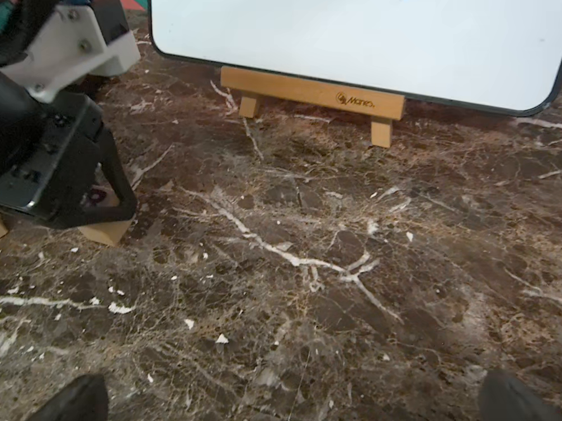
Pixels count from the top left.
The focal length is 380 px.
### Find the depth of the point at (442, 44). Roughly is fine. Reply in plain English.
Along the camera's viewing axis, the point at (442, 44) is 315 mm out.

### Compare the depth of the point at (446, 201) and the point at (450, 110). Which is farther? Reply in plain English.
Of the pair the point at (446, 201) and the point at (450, 110), the one farther out is the point at (450, 110).

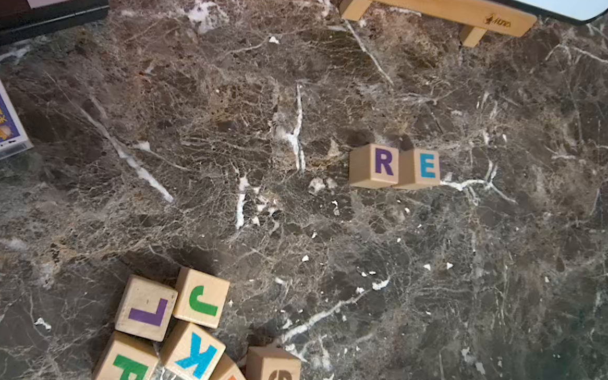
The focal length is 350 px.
### Find the depth of the point at (37, 240). Roughly is fine. Reply in plain English.
Along the camera's viewing axis, the point at (37, 240) is 199 mm out.

### Compare the depth of the point at (412, 203) and the point at (303, 368). Which is farther? Reply in plain English.
Of the pair the point at (412, 203) and the point at (303, 368), the one farther out is the point at (412, 203).

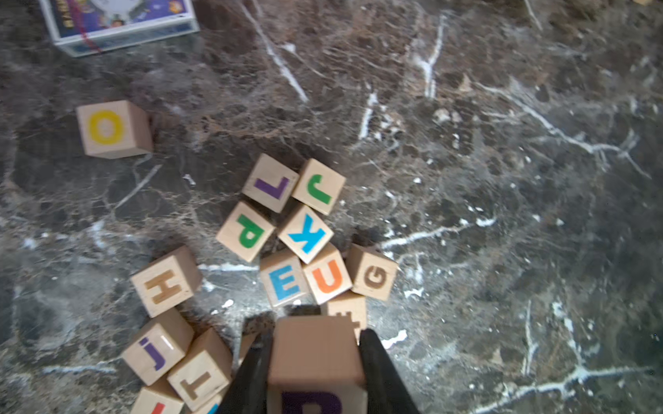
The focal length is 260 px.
### Find the depth of the point at (126, 269). Roughly is fine. Reply in plain English.
Along the camera's viewing axis, the point at (126, 269) is 187 mm out.

### Compare the depth of the point at (34, 351) and the point at (518, 237). Which is farther? Reply in plain English.
Of the pair the point at (34, 351) and the point at (518, 237), the one farther out is the point at (518, 237).

